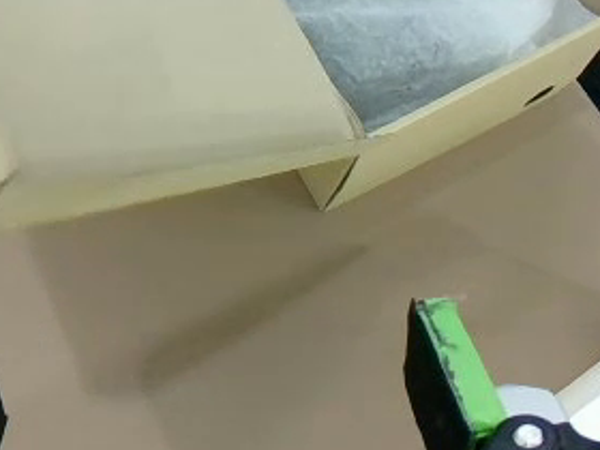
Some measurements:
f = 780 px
What's the range from the camera to the surface at (283, 33)? Reply in plain English.
Looks like 40.4 centimeters.
What distance separates the surface at (243, 401) from the camera? Reply in plain English.
That's 45.9 centimeters.
Please tell me the depth of the surface at (560, 20) as seen from the camera. Reply in plain English.
Looks like 48.3 centimeters.
So how far away from us is the box at pixel (468, 99) in this picture? Reply in plain English.
It's roughly 43.0 centimeters from the lens.
From where this photo was taken, how far away is the surface at (442, 43)? Reply in plain English.
I'd estimate 47.7 centimeters.
distance from camera to the surface at (206, 328)? Reply in plain English.
47.0 centimeters.
Straight-line distance, the surface at (283, 33) to the box at pixel (468, 99)? Reply in plain English.
Best guess: 11.2 centimeters.
From where this photo was taken, how far away is the surface at (481, 223)? Reply in plain English.
It's 51.7 centimeters away.
